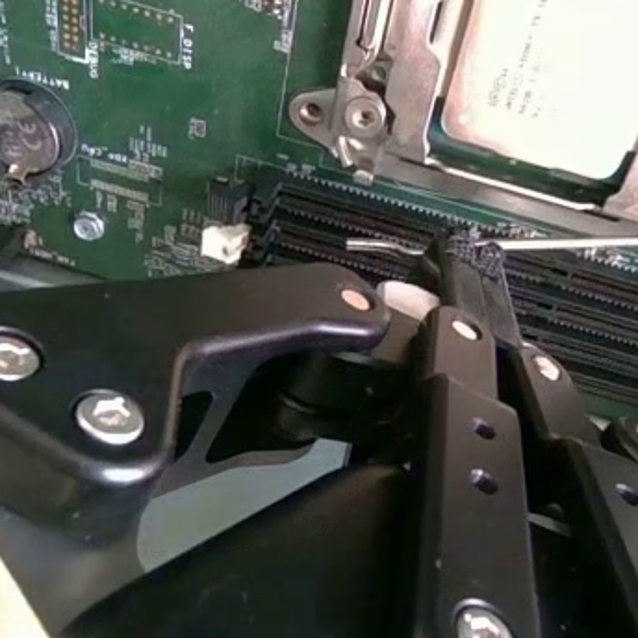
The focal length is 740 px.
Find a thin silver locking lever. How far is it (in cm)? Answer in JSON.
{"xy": [611, 240], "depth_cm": 16.8}
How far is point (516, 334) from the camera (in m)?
0.13
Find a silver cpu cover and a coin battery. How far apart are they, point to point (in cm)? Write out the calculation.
Silver cpu cover: pixel (410, 62), depth ≈ 14.5 cm
Coin battery: pixel (10, 128), depth ≈ 16.9 cm
Gap across the image ≈ 9.3 cm
Depth gap = 16.9 - 14.5 = 2.4 cm
Total distance = sqrt(gap across the image^2 + depth gap^2) = sqrt(9.3^2 + 2.4^2) = 9.6 cm
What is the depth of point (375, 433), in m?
0.11
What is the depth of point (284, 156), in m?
0.17
